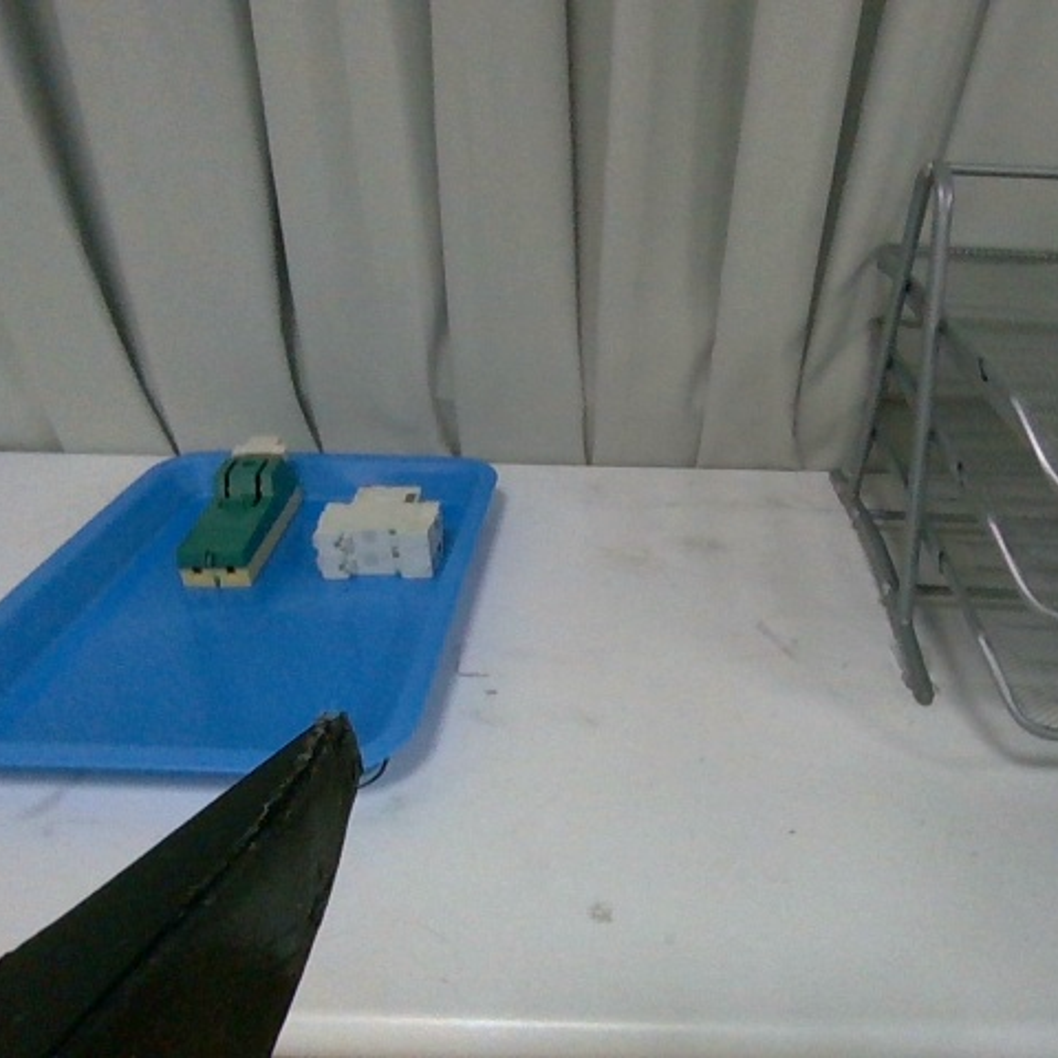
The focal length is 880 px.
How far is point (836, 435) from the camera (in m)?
0.72
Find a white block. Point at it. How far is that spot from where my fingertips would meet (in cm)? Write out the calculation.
Where the fingertips would meet: pixel (698, 727), depth ~ 10.2 cm
White block: pixel (380, 534), depth ~ 56.9 cm
Forward = object depth - fingertip depth = 56.9 - 10.2 = 46.7 cm
Right of the fingertips ~ -16.5 cm
Down from the fingertips ~ -2.6 cm
Distance = sqrt(forward**2 + right**2 + down**2) = sqrt(46.7**2 + (-16.5)**2 + (-2.6)**2) = 49.6 cm
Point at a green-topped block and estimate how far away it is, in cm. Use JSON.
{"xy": [236, 519], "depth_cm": 59.1}
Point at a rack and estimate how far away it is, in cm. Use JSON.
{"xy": [922, 441], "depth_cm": 49.4}
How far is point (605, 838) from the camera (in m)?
0.41
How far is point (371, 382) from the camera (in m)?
0.69
